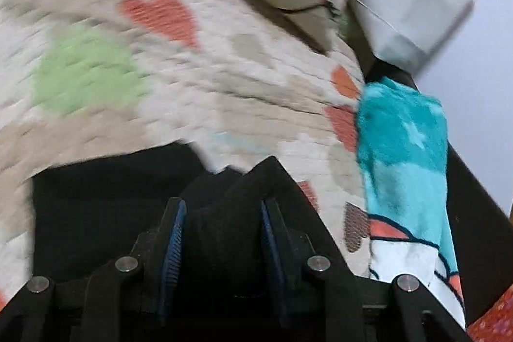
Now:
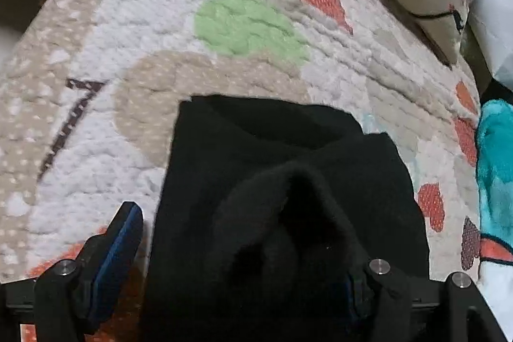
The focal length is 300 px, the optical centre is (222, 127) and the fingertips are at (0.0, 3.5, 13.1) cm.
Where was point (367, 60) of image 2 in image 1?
[218, 75]
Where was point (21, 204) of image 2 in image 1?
out of view
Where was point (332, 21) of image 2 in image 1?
[178, 43]
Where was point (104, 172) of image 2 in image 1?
out of view
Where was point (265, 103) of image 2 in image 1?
[94, 165]
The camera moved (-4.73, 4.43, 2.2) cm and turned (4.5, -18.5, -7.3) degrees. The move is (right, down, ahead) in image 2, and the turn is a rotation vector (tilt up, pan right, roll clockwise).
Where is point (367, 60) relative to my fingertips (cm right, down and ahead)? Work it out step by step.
In image 1: (218, 75)
Lens distortion: too large to triangulate
Depth ≈ 27.4 cm
Right of the camera ≈ 14.7 cm
Down from the camera ≈ -6.9 cm
Offset = (right, down, depth) - fingertips = (14.7, -6.9, 27.4) - (0.0, 3.5, 13.1) = (14.7, -10.4, 14.3) cm
Between the fingers? no
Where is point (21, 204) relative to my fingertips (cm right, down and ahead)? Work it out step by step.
In image 1: out of view, so can't triangulate
Depth ≈ 12.1 cm
Right of the camera ≈ -10.0 cm
Down from the camera ≈ 3.8 cm
Offset = (right, down, depth) - fingertips = (-10.0, 3.8, 12.1) - (0.0, 3.5, 13.1) = (-10.0, 0.3, -1.0) cm
Between the fingers? no
